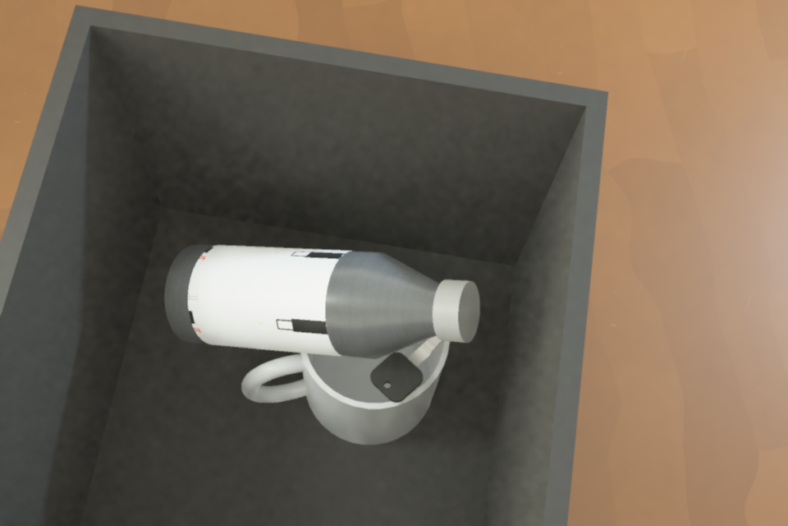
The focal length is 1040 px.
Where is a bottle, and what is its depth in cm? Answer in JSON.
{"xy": [313, 301], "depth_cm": 51.3}
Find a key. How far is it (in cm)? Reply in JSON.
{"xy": [402, 371], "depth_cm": 56.1}
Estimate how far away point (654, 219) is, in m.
0.721
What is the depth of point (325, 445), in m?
0.651
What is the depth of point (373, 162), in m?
0.589
